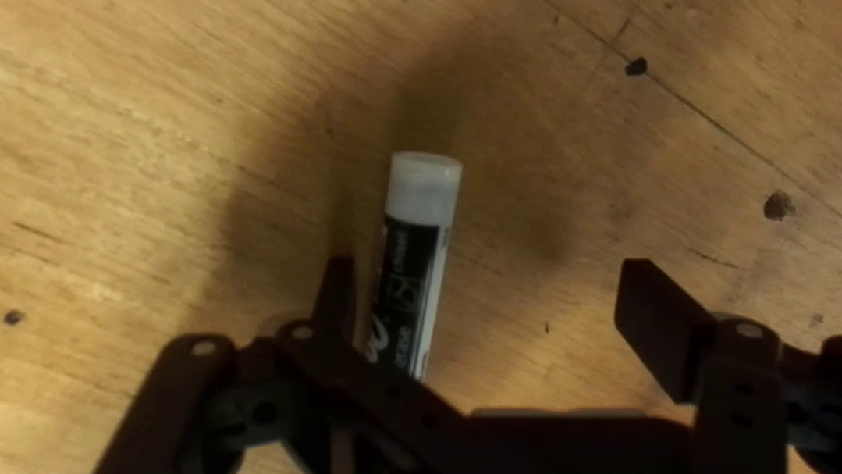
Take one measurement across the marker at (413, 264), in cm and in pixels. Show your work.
Real span ≈ 1.6 cm
Edge pixels: (381, 258), (443, 270)
Apparent span = √((443 - 381)² + (270 - 258)²) = 63 px
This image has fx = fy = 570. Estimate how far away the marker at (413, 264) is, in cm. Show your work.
Depth = focal length × real span / apparent span = 570 × 1.6 / 63 = 14.5 cm
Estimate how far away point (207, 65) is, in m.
0.136
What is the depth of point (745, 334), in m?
0.117
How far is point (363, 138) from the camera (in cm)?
14.8
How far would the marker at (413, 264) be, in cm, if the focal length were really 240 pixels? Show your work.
Depth = focal length × real span / apparent span = 240 × 1.6 / 63 = 6.1 cm
